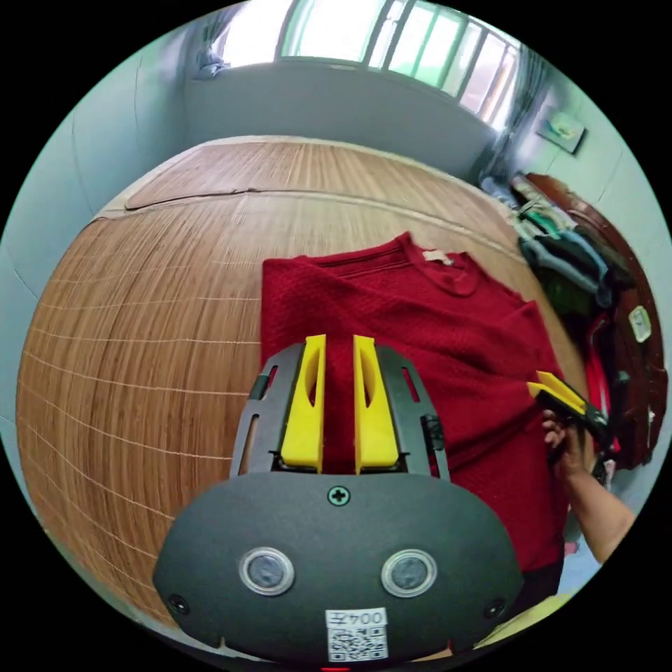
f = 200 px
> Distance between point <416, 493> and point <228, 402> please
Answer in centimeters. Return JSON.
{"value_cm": 17.5}
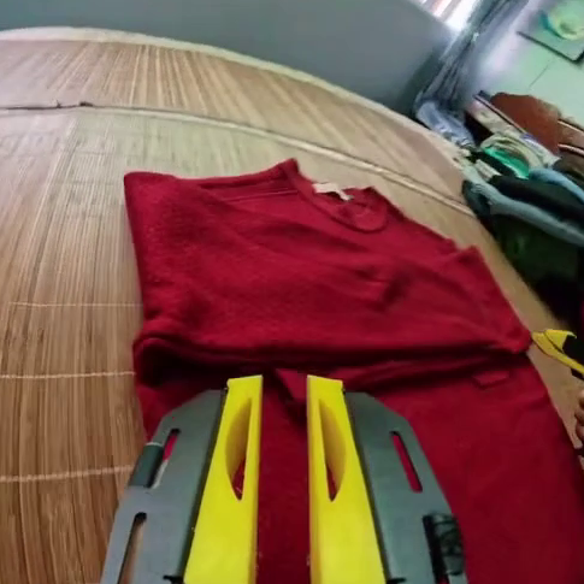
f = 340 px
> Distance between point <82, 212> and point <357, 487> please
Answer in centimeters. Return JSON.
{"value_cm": 34.0}
